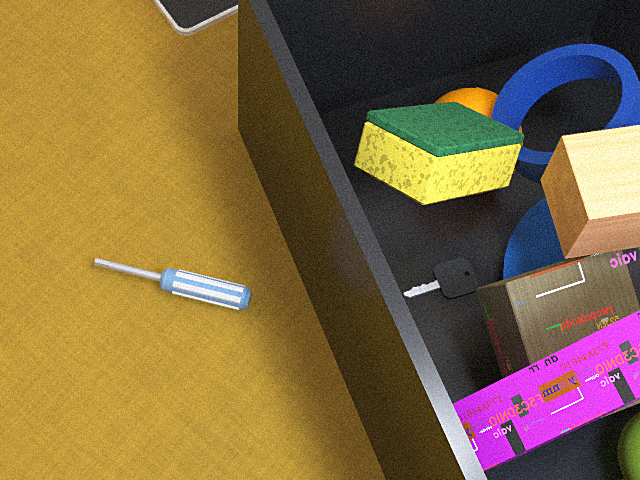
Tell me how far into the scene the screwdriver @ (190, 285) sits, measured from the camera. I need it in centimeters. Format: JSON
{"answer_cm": 70.1}
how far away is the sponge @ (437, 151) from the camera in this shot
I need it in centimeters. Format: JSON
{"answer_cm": 58.9}
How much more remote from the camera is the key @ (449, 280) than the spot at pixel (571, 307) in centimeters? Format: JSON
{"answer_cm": 10.3}
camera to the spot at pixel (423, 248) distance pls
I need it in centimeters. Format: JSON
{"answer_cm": 73.9}
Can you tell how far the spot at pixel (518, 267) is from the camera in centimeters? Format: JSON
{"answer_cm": 72.0}
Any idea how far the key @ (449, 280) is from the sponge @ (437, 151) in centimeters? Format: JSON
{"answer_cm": 15.9}
